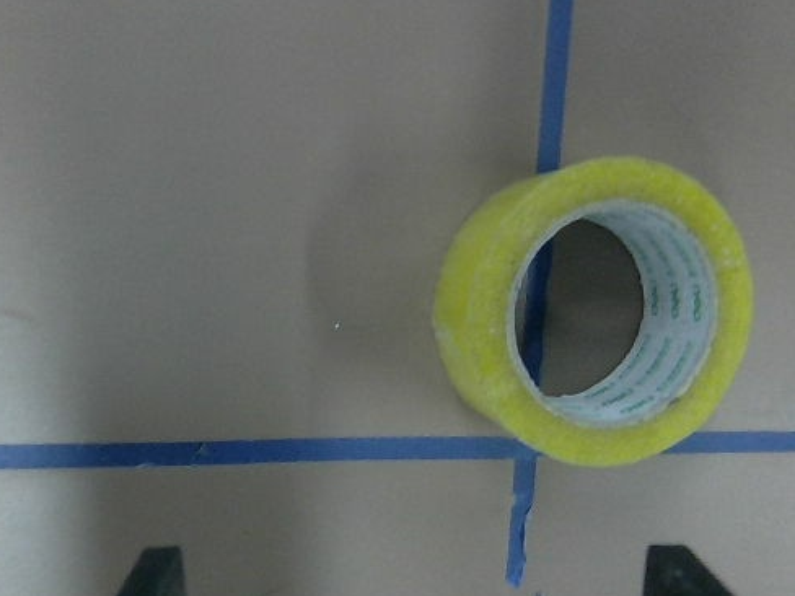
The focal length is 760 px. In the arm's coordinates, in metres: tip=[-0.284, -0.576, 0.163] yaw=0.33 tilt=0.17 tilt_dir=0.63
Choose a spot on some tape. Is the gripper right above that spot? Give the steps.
Tape: at (675, 375)
Where the gripper would land: (329, 417)
Error right in the picture ≈ 0.129 m
Error up in the picture ≈ 0.018 m
Picture right, in the arm's axes = (cos(yaw), sin(yaw)) = (cos(0.33), sin(0.33)) = (0.946, 0.324)
Picture up, in the arm's axes = (-sin(yaw), cos(yaw)) = (-0.324, 0.946)
Move = error right · picture right + error up · picture up = 0.129 · (0.946, 0.324) + 0.018 · (-0.324, 0.946) = (0.116, 0.059) m
Goal = tip + move = (-0.284, -0.576) + (0.116, 0.059) = (-0.168, -0.517) m
Distance to move = √(0.116² + 0.059²) = 0.130 m
Lined up (within 0.02 m)? 0.130 ≥ 0.02, so no
